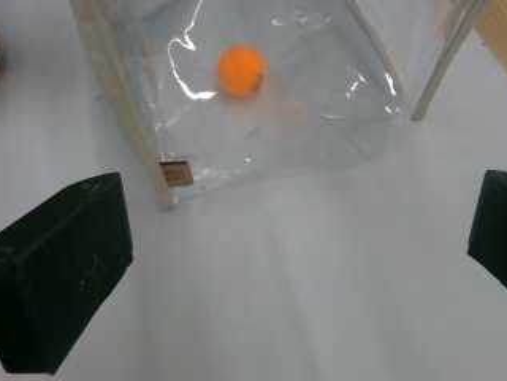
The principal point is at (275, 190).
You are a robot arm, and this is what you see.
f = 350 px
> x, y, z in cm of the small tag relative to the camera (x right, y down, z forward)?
-6.3, -1.3, 22.2
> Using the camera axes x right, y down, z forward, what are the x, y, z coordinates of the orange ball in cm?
-2.7, -10.0, 28.2
